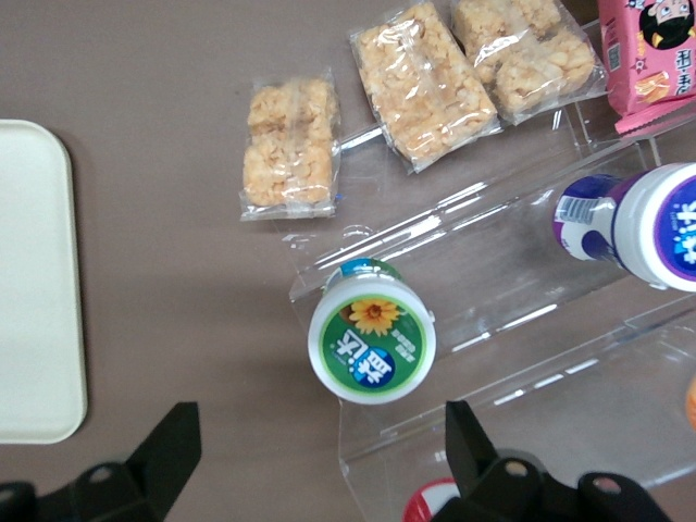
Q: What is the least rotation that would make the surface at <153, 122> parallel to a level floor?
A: ~0 degrees
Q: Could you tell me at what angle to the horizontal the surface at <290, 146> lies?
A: ~29 degrees
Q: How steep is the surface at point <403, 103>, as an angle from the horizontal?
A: ~20 degrees
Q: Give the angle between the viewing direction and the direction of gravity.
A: ~7 degrees
